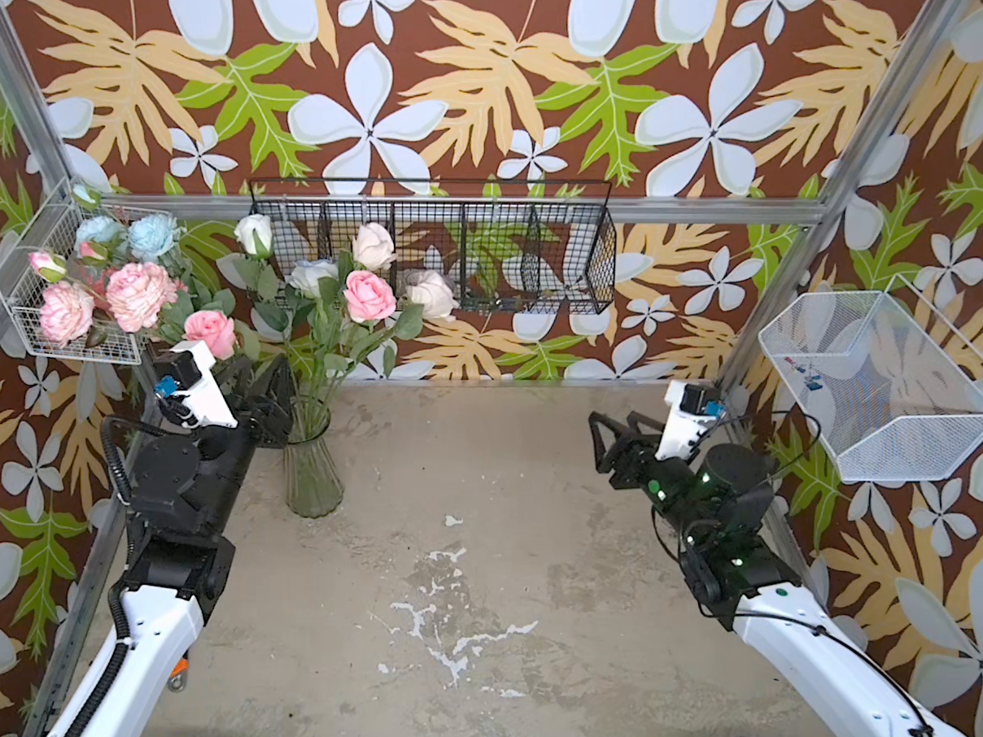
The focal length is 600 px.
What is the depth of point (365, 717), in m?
0.832
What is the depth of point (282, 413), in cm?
64.8
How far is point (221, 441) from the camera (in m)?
0.605
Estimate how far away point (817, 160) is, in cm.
91.7
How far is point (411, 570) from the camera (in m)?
0.972
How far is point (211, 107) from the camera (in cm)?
85.1
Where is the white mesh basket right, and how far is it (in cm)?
(889, 394), 83.4 cm
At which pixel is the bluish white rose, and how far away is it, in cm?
(305, 275), 81.7 cm
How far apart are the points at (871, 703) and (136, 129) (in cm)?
108.8
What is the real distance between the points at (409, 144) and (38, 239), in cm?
55.3
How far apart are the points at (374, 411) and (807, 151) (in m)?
0.825
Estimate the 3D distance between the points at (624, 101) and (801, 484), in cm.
70.4
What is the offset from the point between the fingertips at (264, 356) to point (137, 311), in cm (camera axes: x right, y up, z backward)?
-12.2, 4.1, 4.6
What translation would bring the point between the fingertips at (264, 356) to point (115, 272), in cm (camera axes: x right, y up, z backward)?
-15.3, 8.7, 3.0
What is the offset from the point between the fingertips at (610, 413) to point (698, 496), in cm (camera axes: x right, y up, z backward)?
3.6, -9.3, 16.1
